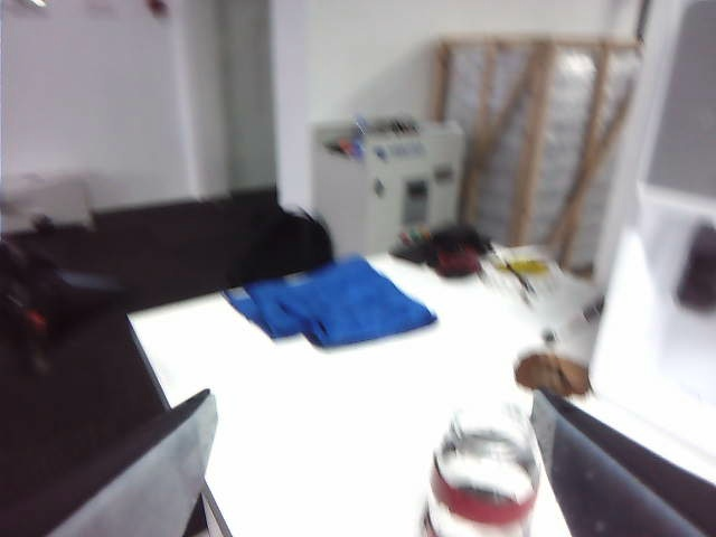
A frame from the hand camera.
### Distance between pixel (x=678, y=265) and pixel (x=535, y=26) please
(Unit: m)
Estimated: 1.90 meters.

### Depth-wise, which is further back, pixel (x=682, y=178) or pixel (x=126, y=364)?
Pixel (x=126, y=364) is more distant.

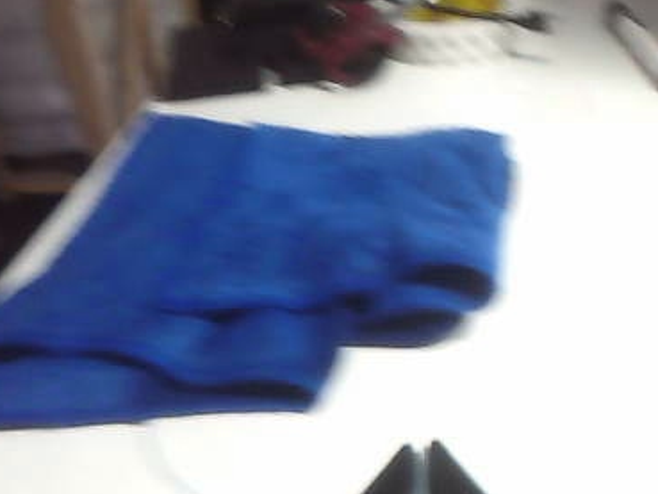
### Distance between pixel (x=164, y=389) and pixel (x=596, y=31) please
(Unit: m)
Estimated: 0.44 meters.

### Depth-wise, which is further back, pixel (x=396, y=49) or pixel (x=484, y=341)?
Pixel (x=396, y=49) is more distant.

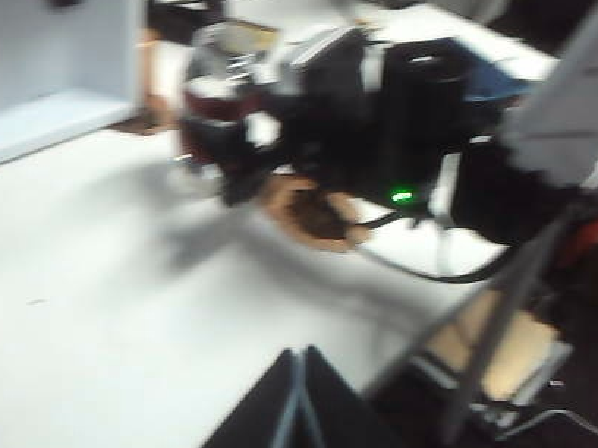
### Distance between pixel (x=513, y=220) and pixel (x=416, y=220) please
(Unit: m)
Estimated: 0.07 meters.

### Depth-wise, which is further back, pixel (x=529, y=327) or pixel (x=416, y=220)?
Pixel (x=529, y=327) is more distant.

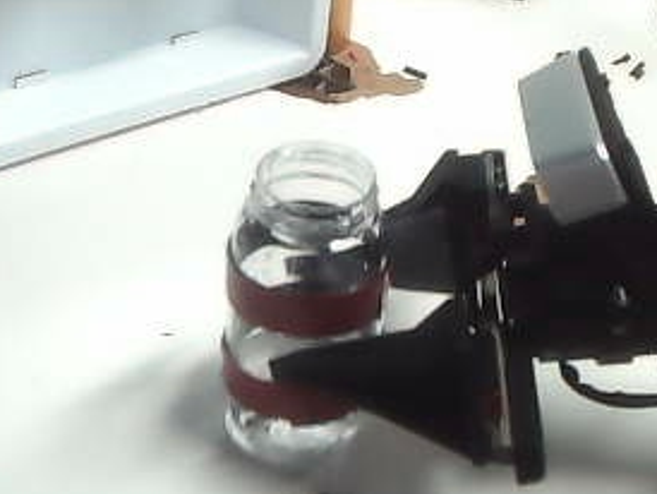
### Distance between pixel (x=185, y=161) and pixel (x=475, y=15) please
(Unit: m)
Estimated: 0.27 meters.

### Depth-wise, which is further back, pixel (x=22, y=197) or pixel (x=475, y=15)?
Pixel (x=475, y=15) is more distant.

